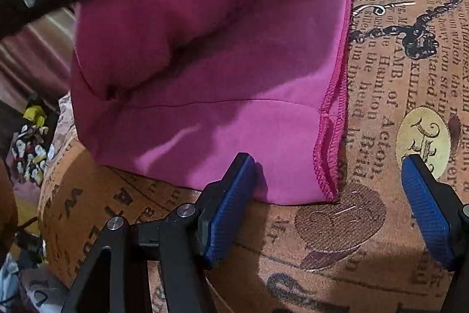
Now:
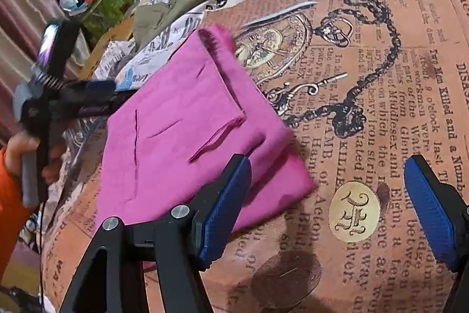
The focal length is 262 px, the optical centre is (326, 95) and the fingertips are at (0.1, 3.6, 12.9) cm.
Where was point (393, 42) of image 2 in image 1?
out of view
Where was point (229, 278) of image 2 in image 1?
[268, 209]
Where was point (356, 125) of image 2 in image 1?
[428, 48]
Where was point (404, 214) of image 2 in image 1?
out of view
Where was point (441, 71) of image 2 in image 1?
out of view
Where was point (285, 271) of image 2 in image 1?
[340, 209]
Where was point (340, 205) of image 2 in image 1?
[410, 132]
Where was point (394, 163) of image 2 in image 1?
[466, 96]
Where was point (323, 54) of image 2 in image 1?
out of view
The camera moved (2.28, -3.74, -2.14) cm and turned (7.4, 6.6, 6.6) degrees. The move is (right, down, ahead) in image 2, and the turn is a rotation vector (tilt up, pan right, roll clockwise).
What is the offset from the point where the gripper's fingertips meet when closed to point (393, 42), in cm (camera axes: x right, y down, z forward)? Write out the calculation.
In image 1: out of view, so can't triangulate
Depth by eye ≈ 26.0 cm
Right of the camera ≈ 7.0 cm
Down from the camera ≈ -5.4 cm
Offset = (right, down, depth) − fingertips = (7.0, -5.4, 26.0) − (0.1, 3.6, 12.9) = (6.9, -9.0, 13.1) cm
Would the fingertips close on that exact spot? no
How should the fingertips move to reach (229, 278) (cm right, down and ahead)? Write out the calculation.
In image 1: (268, 209)
Lens distortion: too large to triangulate
Depth by eye ≈ 11.1 cm
Right of the camera ≈ -5.3 cm
Down from the camera ≈ 10.2 cm
Offset = (right, down, depth) − fingertips = (-5.3, 10.2, 11.1) − (0.1, 3.6, 12.9) = (-5.4, 6.6, -1.8) cm
Would the fingertips close on that exact spot? no
